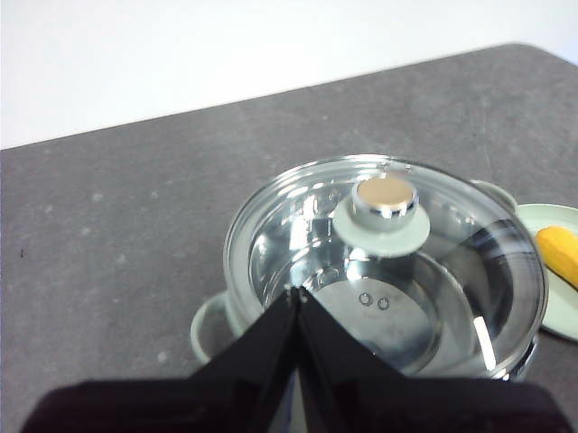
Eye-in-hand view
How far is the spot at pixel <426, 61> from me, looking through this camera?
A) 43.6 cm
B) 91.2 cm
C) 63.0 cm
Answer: B)
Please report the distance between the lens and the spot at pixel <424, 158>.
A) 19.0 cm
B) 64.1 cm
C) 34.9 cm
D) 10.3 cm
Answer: B)
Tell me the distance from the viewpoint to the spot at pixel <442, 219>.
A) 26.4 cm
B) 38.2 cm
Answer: B)
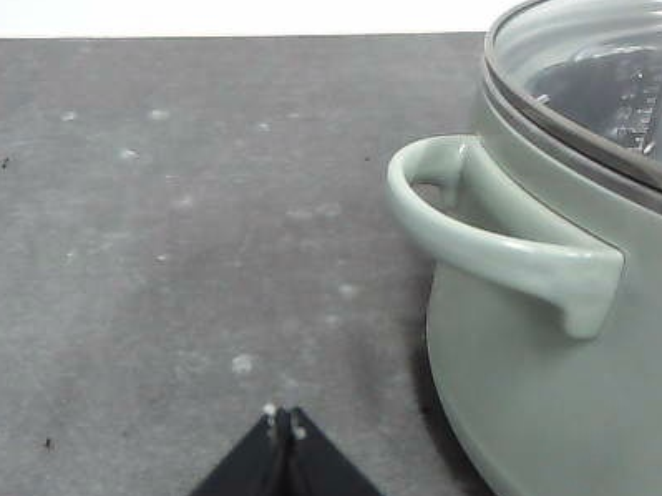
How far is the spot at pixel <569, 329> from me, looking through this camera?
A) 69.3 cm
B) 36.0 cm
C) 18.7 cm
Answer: C)
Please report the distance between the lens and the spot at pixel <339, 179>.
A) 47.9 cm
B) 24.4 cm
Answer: A)
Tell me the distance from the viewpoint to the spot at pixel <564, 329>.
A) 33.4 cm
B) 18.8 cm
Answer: B)
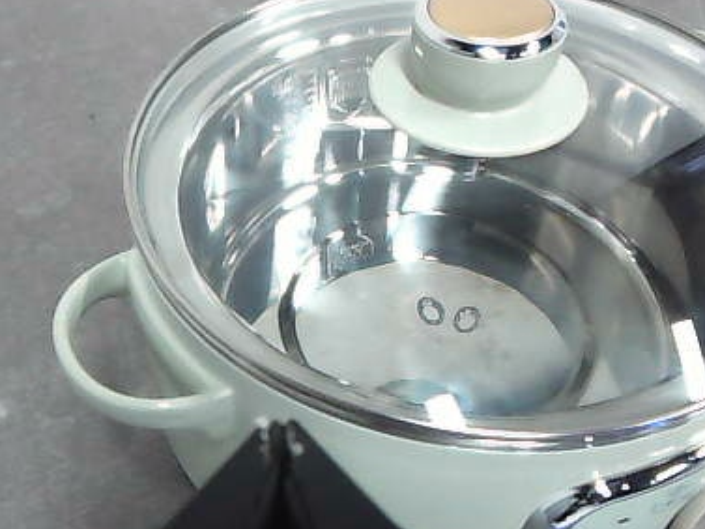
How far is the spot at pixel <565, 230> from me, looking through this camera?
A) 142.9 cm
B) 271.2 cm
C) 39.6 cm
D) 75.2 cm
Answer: C)
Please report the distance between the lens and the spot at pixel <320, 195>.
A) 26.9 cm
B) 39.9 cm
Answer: B)
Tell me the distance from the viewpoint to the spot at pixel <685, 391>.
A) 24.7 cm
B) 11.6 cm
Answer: A)
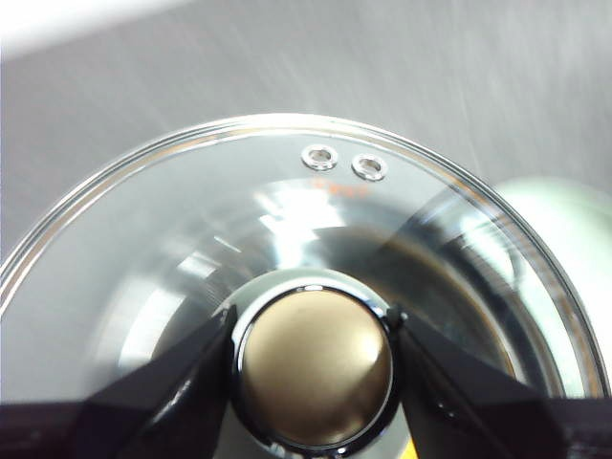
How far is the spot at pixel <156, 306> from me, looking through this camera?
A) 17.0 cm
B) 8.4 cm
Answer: A)
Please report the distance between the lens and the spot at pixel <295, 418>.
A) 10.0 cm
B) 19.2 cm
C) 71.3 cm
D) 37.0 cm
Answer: A)
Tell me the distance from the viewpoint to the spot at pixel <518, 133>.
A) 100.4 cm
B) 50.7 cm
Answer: B)
